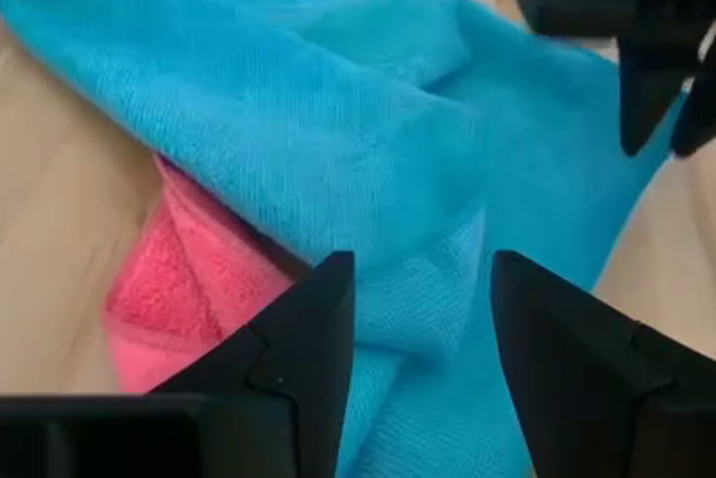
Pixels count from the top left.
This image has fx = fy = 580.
forward reach from the jaw tips to the blue cloth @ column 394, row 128 (inches) ... 5.4
remaining TCP advance to the pink towel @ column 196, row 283 (inches) ... 3.6
fingertip line-up move for the pink towel (inches; positive means right and down) ... -3.1, 2.3
